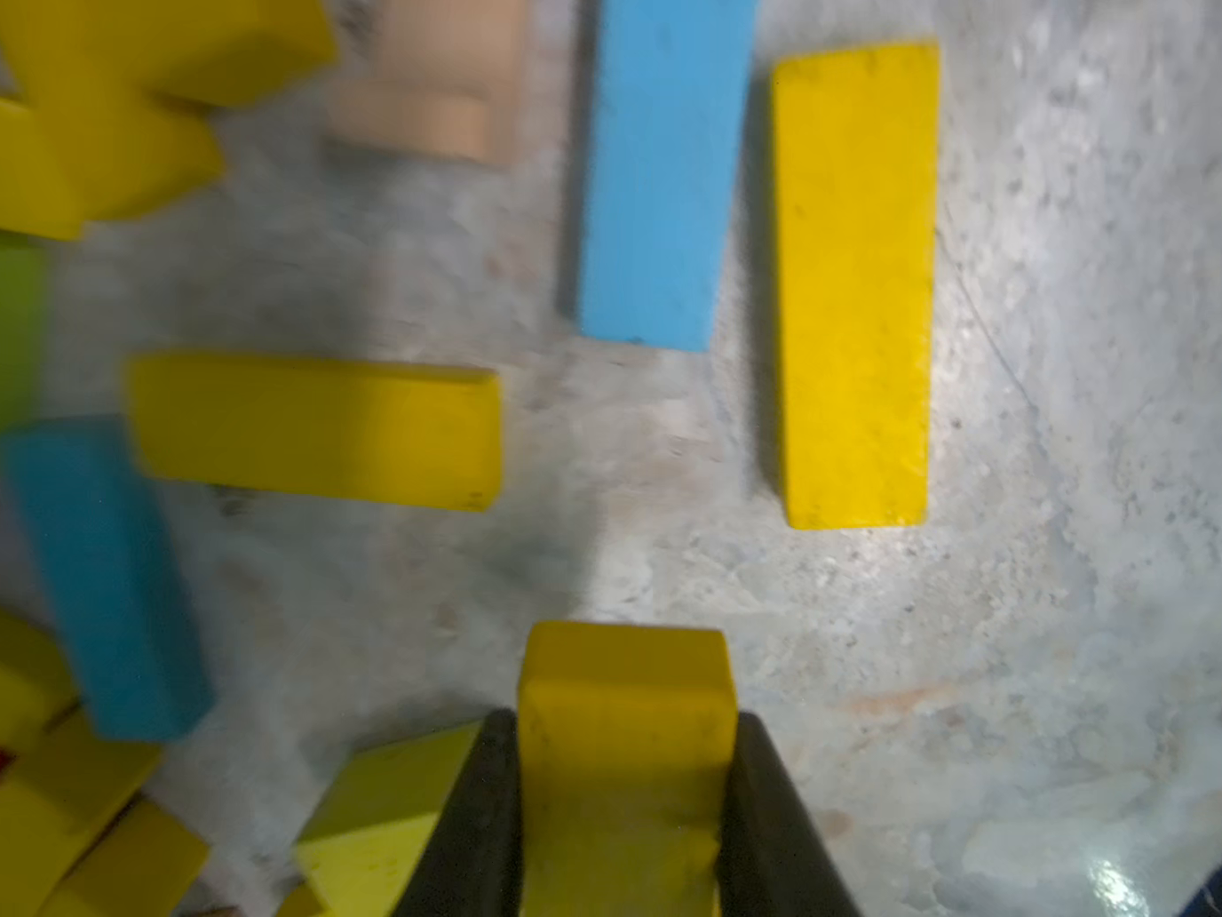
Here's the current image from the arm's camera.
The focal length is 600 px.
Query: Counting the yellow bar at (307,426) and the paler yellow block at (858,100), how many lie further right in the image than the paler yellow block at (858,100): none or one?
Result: none
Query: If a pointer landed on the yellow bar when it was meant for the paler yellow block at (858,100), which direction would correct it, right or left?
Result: right
